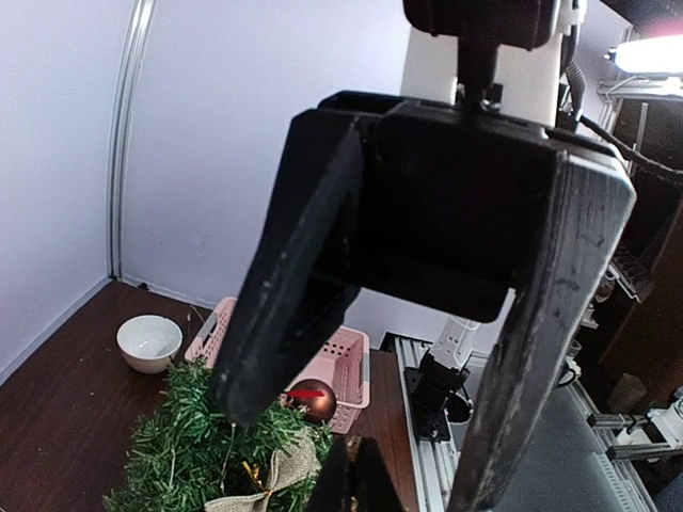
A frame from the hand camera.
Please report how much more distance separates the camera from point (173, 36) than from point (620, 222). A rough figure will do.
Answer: Something like 52 cm.
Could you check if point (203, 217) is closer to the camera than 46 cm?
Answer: nope
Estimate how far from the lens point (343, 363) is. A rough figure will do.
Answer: Somewhere near 70 cm.
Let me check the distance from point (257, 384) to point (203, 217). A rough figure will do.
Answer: Looks like 74 cm.
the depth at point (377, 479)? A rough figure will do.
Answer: Roughly 7 cm.
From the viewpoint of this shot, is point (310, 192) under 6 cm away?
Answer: nope
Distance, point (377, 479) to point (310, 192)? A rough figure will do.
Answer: Around 7 cm, point to point.
